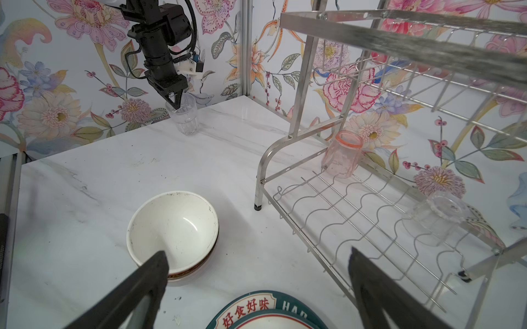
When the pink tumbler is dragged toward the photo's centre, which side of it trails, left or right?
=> right
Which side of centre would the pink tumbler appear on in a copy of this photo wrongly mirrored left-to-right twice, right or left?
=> right
